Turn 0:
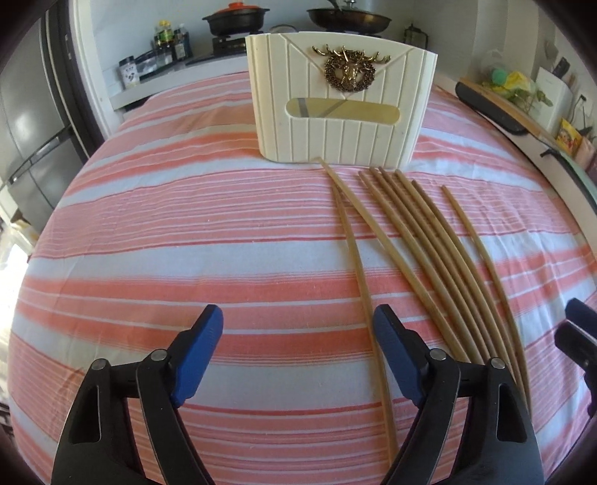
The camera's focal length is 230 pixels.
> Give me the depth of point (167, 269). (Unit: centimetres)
14.4 cm
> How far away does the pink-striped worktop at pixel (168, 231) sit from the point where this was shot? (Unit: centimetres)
16.3 cm
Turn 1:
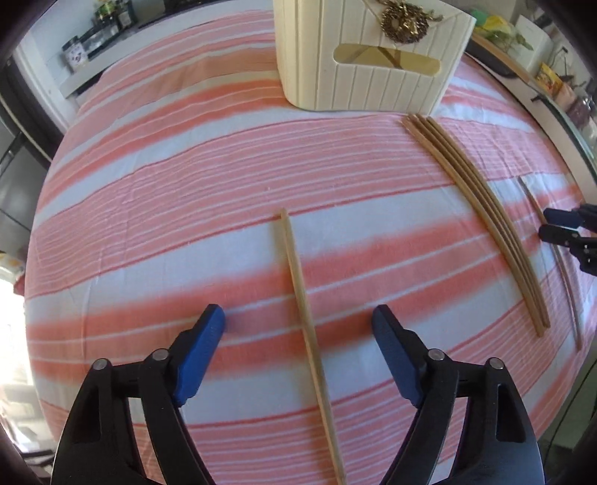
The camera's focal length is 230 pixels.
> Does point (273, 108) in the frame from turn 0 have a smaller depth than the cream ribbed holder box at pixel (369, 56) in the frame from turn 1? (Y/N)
N
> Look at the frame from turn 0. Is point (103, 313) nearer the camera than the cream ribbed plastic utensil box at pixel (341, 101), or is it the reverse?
point (103, 313)
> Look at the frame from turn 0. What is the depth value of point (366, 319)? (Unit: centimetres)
12.3 cm
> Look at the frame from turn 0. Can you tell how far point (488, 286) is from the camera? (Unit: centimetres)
12.9 cm
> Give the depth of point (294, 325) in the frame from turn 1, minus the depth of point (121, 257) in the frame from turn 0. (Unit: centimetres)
-3.5 cm
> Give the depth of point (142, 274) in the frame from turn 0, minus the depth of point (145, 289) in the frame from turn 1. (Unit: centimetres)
2.2 cm
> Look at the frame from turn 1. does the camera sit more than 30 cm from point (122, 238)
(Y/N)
N
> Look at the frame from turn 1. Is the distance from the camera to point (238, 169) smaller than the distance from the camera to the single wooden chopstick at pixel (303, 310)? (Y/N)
N
